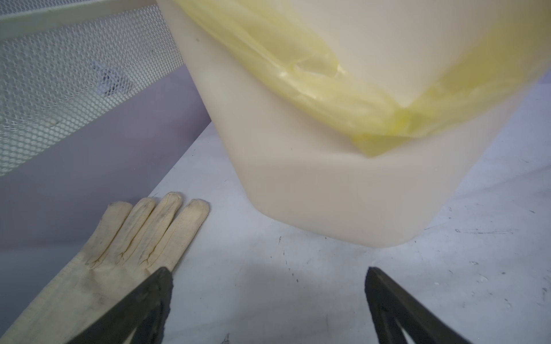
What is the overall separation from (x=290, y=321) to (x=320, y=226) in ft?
0.234

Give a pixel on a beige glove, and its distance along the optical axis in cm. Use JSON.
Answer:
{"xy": [142, 238], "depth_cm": 21.5}

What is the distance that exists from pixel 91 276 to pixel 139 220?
0.062 metres

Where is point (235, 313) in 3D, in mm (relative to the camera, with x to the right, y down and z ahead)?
(-28, 108, 157)

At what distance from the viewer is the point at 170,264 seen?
18.7 centimetres

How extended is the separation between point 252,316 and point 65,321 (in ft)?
0.538

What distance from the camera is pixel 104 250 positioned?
8.43 inches

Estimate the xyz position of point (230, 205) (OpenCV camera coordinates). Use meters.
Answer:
(-0.049, 0.041, 0.237)

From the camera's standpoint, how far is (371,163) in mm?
101

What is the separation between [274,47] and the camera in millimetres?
70

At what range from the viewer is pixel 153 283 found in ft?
0.272

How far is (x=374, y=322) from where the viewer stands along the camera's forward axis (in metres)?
0.090

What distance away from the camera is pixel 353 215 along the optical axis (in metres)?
0.141

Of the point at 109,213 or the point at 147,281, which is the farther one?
the point at 109,213

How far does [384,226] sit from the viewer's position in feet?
0.464

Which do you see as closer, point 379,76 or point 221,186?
point 379,76

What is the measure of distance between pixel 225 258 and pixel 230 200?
0.070 m

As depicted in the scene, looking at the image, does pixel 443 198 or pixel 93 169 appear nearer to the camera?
pixel 443 198
